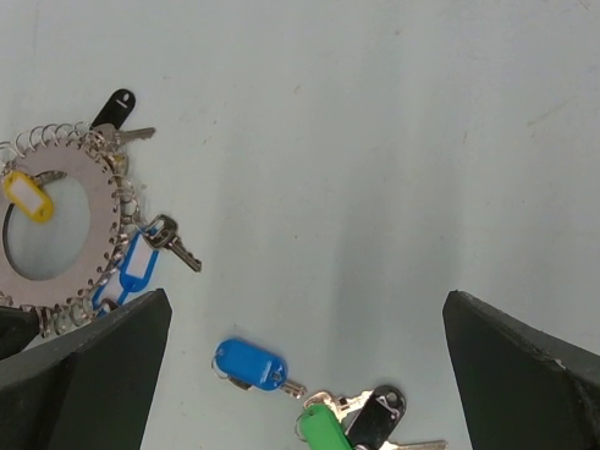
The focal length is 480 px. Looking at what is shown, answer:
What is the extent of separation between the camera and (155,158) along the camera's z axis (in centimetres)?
36.8

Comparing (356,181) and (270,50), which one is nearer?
(356,181)

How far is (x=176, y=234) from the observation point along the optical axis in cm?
34.8

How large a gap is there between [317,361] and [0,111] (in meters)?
0.35

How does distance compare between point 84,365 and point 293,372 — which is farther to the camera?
point 293,372

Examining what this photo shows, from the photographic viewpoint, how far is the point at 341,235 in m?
0.31

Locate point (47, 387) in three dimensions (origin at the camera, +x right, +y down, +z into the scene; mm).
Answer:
(-44, 28, 81)

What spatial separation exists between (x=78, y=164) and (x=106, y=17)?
0.13 m

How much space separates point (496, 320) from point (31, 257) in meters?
0.38

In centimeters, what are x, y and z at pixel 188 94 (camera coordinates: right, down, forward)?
(-8.5, -9.9, 37.3)

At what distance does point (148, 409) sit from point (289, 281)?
19.3 cm

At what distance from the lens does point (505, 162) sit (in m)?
0.29

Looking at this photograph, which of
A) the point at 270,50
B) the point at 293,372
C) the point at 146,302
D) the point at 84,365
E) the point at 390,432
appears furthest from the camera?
the point at 270,50

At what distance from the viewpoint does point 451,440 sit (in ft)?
0.88

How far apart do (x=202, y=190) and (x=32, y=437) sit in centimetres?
28.2

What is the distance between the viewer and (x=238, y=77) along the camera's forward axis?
0.36 metres

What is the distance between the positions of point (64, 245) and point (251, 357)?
183mm

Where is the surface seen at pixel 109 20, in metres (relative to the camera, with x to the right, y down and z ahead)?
(-0.161, -0.173, 0.412)

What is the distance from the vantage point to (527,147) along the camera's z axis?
29.3 cm

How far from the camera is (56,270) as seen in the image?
372mm

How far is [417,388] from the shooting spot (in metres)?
0.28

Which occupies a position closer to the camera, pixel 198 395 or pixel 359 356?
pixel 359 356

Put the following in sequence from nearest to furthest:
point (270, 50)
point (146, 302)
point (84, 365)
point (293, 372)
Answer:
point (84, 365)
point (146, 302)
point (293, 372)
point (270, 50)
